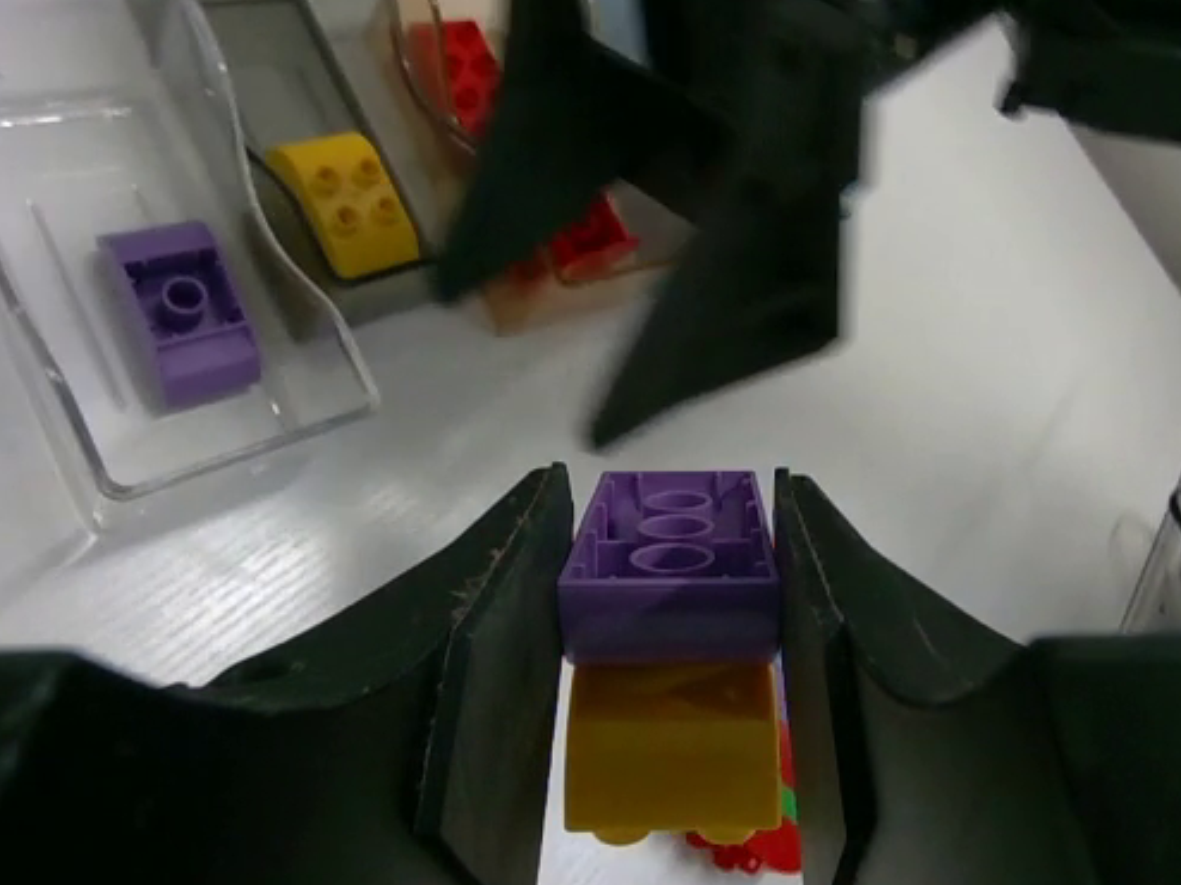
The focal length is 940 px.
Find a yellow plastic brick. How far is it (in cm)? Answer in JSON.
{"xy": [335, 178], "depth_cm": 33.6}
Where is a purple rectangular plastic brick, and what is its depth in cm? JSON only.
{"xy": [670, 577], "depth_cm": 13.1}
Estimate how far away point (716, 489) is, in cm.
15.9
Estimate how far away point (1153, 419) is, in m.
0.699
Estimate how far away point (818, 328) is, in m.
0.267
